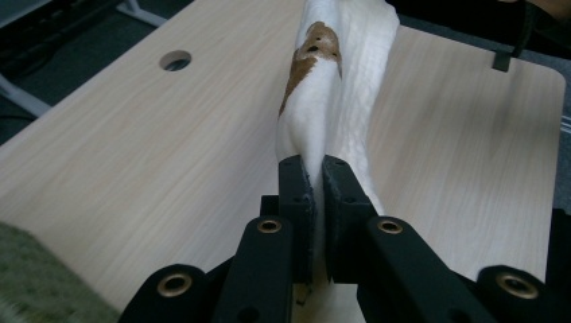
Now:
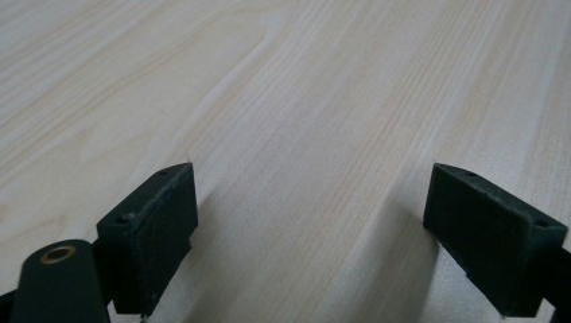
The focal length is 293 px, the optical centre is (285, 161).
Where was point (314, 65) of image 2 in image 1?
hidden
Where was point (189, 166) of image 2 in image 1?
on the gripper
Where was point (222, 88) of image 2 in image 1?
hidden
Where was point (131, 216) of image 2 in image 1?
on the gripper
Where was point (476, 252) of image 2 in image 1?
on the gripper
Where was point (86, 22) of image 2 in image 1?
[233, 184]
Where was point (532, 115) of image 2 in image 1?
[430, 221]
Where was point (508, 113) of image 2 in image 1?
[420, 221]
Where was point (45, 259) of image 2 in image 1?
on the gripper
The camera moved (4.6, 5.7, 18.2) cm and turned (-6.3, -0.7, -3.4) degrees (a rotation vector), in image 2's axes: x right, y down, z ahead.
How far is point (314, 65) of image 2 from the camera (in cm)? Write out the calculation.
In image 1: hidden, so can't triangulate
Depth: about 13.5 cm
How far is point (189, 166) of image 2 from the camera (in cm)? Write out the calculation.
In image 1: it moves with the camera, so can't triangulate
Depth: about 8.4 cm
